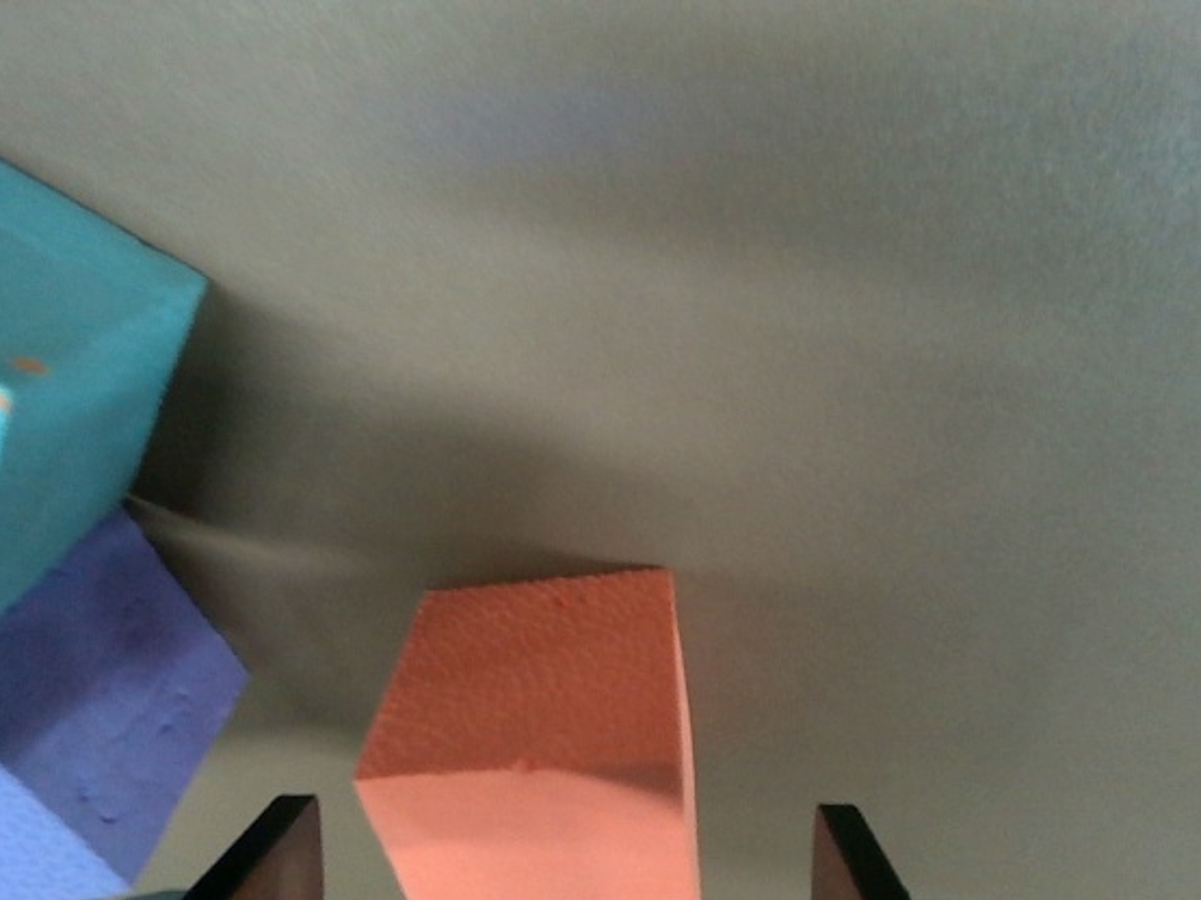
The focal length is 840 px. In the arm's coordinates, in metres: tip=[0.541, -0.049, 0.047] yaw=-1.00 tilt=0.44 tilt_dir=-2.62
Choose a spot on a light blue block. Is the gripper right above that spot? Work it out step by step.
Light blue block: pixel (55, 314)
Going straight down, the gripper lands at: (568, 845)
Error right in the picture ≈ -0.076 m
Error up in the picture ≈ 0.101 m
Picture right, in the arm's axes = (cos(yaw), sin(yaw)) = (cos(-1.00), sin(-1.00)) = (0.540, -0.841)
Picture up, in the arm's axes = (-sin(yaw), cos(yaw)) = (0.841, 0.540)
Move = error right · picture right + error up · picture up = -0.076 · (0.540, -0.841) + 0.101 · (0.841, 0.540) = (0.044, 0.118) m
Goal = tip + move = (0.541, -0.049) + (0.044, 0.118) = (0.585, 0.069) m
Length of the move = √(0.044² + 0.118²) = 0.126 m
Lined up (within 0.02 m)? 0.126 ≥ 0.02, so no
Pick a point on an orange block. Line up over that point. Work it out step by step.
Orange block: pixel (524, 790)
Going straight down, the gripper lands at: (568, 845)
Error right in the picture ≈ -0.007 m
Error up in the picture ≈ 0.019 m
Picture right, in the arm's axes = (cos(yaw), sin(yaw)) = (cos(-1.00), sin(-1.00)) = (0.540, -0.841)
Picture up, in the arm's axes = (-sin(yaw), cos(yaw)) = (0.841, 0.540)
Move = error right · picture right + error up · picture up = -0.007 · (0.540, -0.841) + 0.019 · (0.841, 0.540) = (0.012, 0.016) m
Goal = tip + move = (0.541, -0.049) + (0.012, 0.016) = (0.553, -0.033) m
Length of the move = √(0.012² + 0.016²) = 0.02000 m
Lined up already (within 0.02 m)? 0.02000 ≥ 0.02, so no
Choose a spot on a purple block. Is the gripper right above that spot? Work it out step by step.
Purple block: pixel (91, 697)
Going straight down, the gripper lands at: (568, 845)
Error right in the picture ≈ -0.097 m
Error up in the picture ≈ 0.023 m
Picture right, in the arm's axes = (cos(yaw), sin(yaw)) = (cos(-1.00), sin(-1.00)) = (0.540, -0.841)
Picture up, in the arm's axes = (-sin(yaw), cos(yaw)) = (0.841, 0.540)
Move = error right · picture right + error up · picture up = -0.097 · (0.540, -0.841) + 0.023 · (0.841, 0.540) = (-0.033, 0.094) m
Goal = tip + move = (0.541, -0.049) + (-0.033, 0.094) = (0.508, 0.045) m
Length of the move = √((-0.033)² + 0.094²) = 0.100 m
Lined up (within 0.02 m)? 0.100 ≥ 0.02, so no
